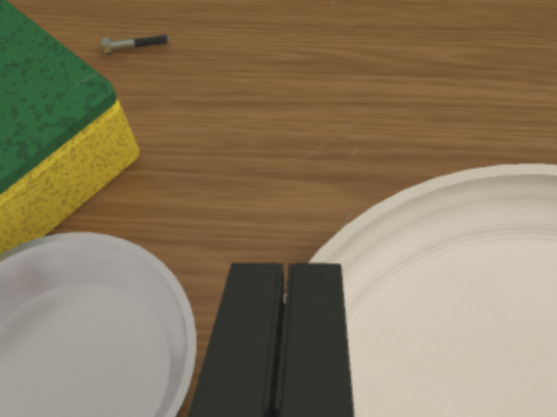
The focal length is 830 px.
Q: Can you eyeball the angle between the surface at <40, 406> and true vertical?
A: 90 deg
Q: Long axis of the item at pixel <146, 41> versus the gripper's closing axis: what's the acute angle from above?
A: 8 deg
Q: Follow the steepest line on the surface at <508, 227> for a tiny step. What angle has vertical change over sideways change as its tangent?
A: 32 deg
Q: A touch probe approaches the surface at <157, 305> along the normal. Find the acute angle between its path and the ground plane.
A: 36 deg
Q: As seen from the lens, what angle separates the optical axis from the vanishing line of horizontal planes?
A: 59 deg
